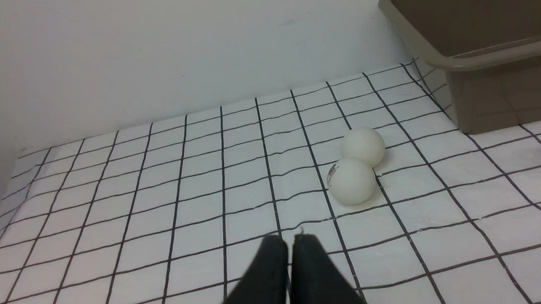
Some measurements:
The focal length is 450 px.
**Question:** What's the depth to the spot at 103,210?
[A] 850 mm
[B] 1615 mm
[C] 448 mm
**Answer:** C

**Question:** Is the spot at 405,217 further away from the camera than the spot at 176,61?
[A] No
[B] Yes
**Answer:** A

**Question:** State how much farther from the camera the spot at 117,23 is than the spot at 191,222.
[A] 121 mm
[B] 70 mm
**Answer:** A

**Question:** At what distance from the camera does the spot at 198,46 appear?
[A] 95 mm
[B] 170 mm
[C] 547 mm
[D] 305 mm
**Answer:** C

**Question:** Is the spot at 505,280 nearer than 560 mm to the camera or not?
[A] Yes
[B] No
**Answer:** A

**Question:** Give the 3D distance separating the spot at 117,23 and the spot at 505,280.
[A] 464 mm
[B] 751 mm
**Answer:** A

**Question:** Estimate how far the spot at 103,210 lies from the spot at 198,46 in the physical scene.
[A] 413 mm
[B] 225 mm
**Answer:** B

**Question:** Kindly provide the distance between the spot at 191,222 and the spot at 176,61.
[A] 139 mm
[B] 236 mm
**Answer:** B

